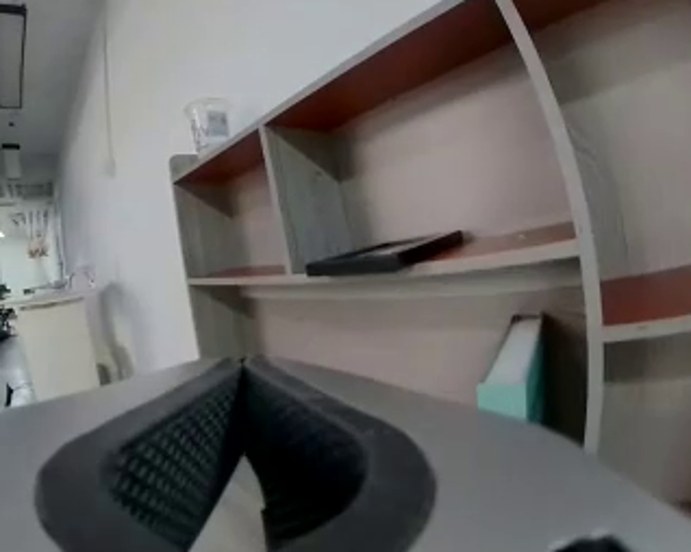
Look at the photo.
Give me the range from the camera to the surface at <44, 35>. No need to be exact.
I'd say 1070 mm.
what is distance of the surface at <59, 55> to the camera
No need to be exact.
Depth: 1277 mm.
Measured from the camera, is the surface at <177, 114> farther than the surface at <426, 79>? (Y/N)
Y
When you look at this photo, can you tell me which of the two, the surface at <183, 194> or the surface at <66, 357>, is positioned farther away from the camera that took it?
It's the surface at <66, 357>.
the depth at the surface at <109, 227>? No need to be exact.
Roughly 1327 mm.
